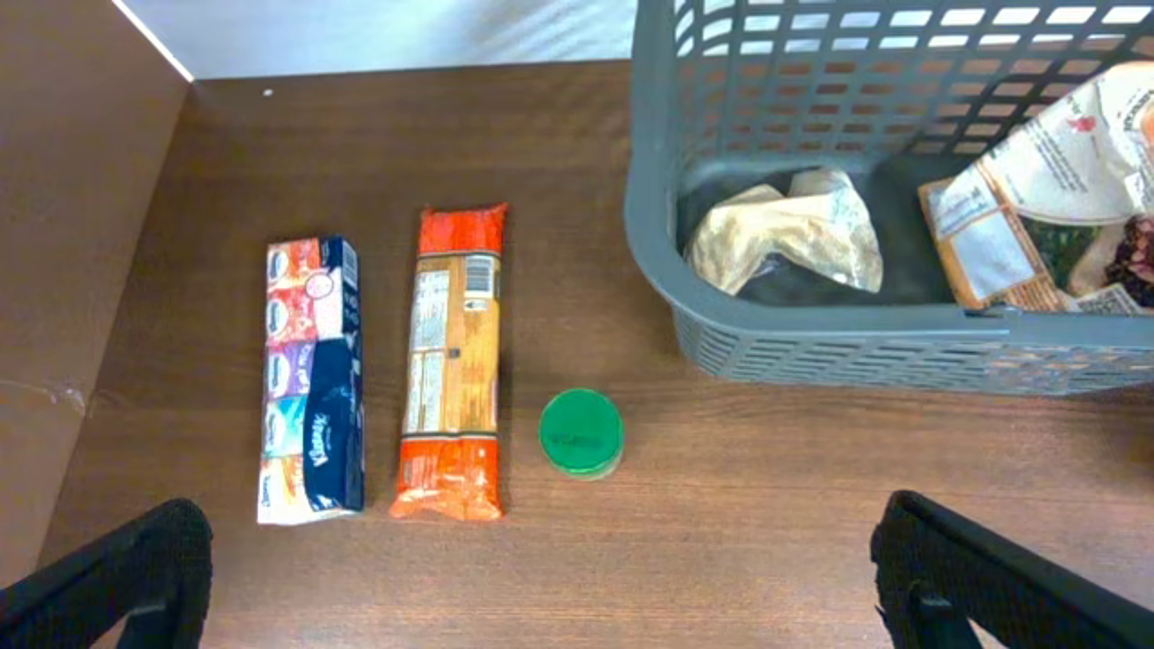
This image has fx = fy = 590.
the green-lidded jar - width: 6.5 cm
